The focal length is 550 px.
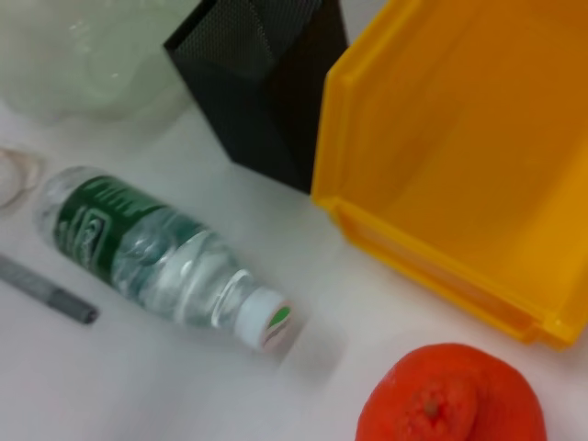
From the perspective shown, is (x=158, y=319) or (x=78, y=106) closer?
(x=158, y=319)

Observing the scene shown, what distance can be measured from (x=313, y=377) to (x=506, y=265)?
0.12 metres

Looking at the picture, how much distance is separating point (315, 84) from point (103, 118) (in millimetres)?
220

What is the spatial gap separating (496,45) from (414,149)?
0.09 meters

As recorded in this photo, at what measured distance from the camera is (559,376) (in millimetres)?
278

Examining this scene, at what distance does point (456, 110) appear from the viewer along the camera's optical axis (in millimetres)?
352

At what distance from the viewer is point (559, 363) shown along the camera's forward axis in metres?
0.28

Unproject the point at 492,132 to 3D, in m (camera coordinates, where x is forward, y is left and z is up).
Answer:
(0.350, -0.120, 0.056)

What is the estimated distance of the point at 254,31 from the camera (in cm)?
34.1

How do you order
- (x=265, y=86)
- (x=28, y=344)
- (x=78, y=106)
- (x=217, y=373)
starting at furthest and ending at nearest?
1. (x=78, y=106)
2. (x=28, y=344)
3. (x=217, y=373)
4. (x=265, y=86)

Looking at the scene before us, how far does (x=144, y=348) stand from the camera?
341 mm

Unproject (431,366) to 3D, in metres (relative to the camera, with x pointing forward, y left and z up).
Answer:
(0.249, -0.058, -0.064)

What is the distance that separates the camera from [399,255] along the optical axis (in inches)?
11.25

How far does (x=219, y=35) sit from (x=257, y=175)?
98 mm

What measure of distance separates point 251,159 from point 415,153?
10.8 centimetres

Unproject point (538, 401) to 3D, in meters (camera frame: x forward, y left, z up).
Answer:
(0.256, -0.109, -0.082)

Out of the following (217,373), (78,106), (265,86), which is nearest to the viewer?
(265,86)

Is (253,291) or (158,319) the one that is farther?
(158,319)

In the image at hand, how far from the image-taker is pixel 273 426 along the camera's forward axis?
0.984 feet

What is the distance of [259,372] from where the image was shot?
31.6 centimetres

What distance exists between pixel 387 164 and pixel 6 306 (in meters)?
0.27

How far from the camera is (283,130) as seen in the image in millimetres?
308
